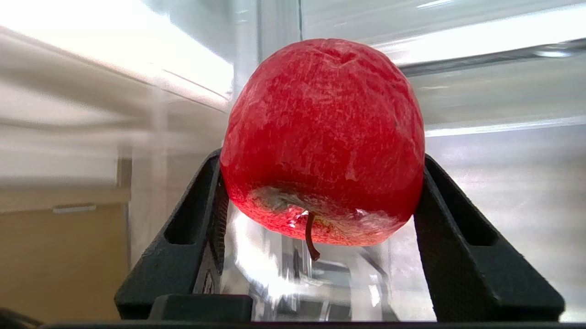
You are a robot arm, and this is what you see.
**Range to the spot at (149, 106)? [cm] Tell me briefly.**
The camera is 47.1 centimeters from the spot at (149, 106).

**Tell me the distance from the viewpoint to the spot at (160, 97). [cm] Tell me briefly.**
43.8 centimeters.

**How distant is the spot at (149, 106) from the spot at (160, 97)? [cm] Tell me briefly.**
Close to 4.7 centimeters.

